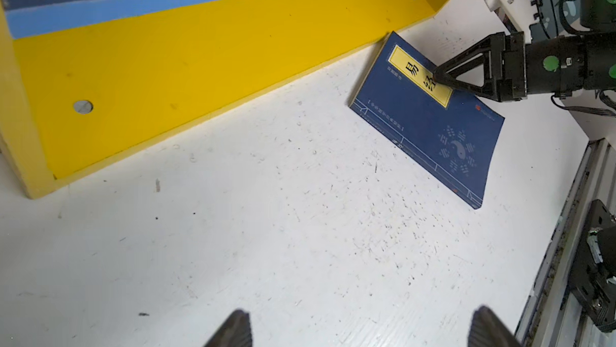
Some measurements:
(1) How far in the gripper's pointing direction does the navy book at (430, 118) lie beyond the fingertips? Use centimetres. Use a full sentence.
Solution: Along the gripper's pointing direction, the navy book at (430, 118) lies ahead of the fingertips by 31.1 cm.
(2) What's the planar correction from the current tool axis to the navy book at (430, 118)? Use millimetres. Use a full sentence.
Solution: The in-plane displacement from the gripper axis to the navy book at (430, 118) amounts to 90 mm right and 89 mm down.
